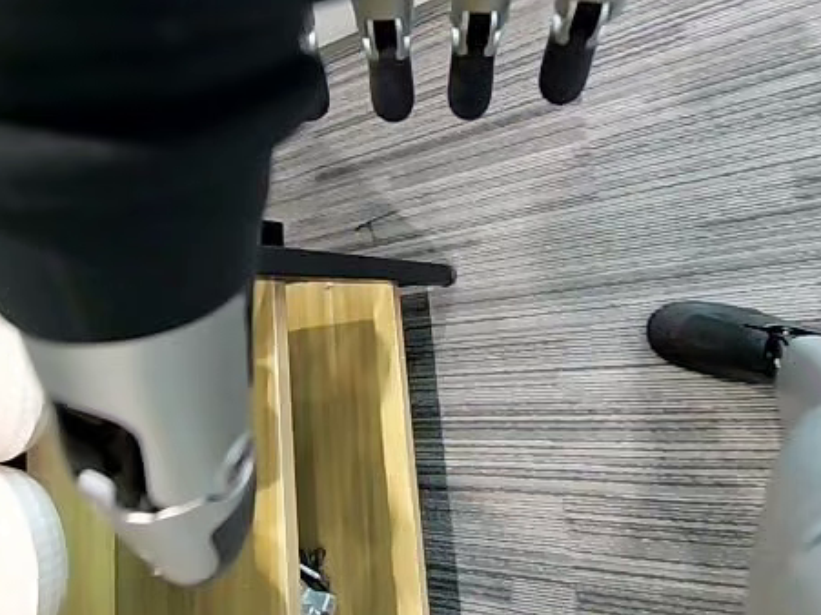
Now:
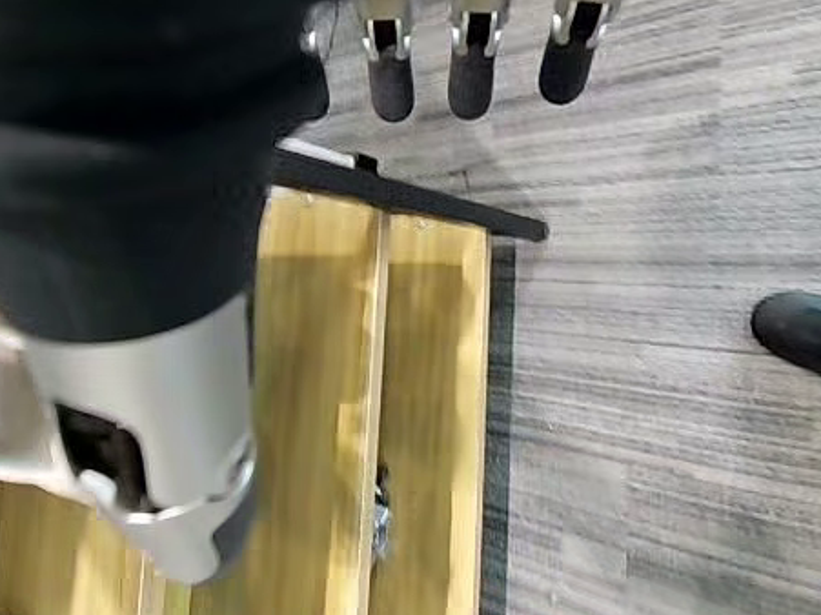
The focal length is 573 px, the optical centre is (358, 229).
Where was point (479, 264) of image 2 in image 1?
[390, 317]
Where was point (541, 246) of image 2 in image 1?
[450, 289]
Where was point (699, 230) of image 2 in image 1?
[588, 254]
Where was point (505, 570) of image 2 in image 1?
out of view
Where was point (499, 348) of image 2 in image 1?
[425, 398]
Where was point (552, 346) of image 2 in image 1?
[475, 388]
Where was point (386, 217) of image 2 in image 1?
[280, 287]
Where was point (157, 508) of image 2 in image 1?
on the gripper
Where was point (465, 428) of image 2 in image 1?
[397, 490]
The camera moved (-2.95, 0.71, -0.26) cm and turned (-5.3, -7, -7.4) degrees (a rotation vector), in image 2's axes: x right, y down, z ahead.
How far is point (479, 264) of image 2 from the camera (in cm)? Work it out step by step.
In image 1: (390, 317)
Lens distortion: small
Without the rotation = (390, 317) rotated by (5.3, 7, 7.4) degrees = (452, 272)
Shift in x = 452 - 479 = -27 px
Pixels from centre = 452 - 358 = 94 px
Depth = (focal length * move right - pixels from centre * move ahead) / shift = (573 * (-2.95) - 94 * (-0.26)) / (-27) = (-1690.35 - (-24.44)) / (-27) = -1665.91 / (-27) = 61.7 cm
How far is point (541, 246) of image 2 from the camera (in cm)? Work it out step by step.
In image 1: (450, 289)
Lens distortion: small
Without the rotation = (450, 289) rotated by (5.3, 7, 7.4) degrees = (517, 253)
Shift in x = 517 - 541 = -24 px
Pixels from centre = 517 - 358 = 159 px
Depth = (focal length * move right - pixels from centre * move ahead) / shift = (573 * (-2.95) - 159 * (-0.26)) / (-24) = (-1690.35 - (-41.34)) / (-24) = -1649.01 / (-24) = 68.7 cm
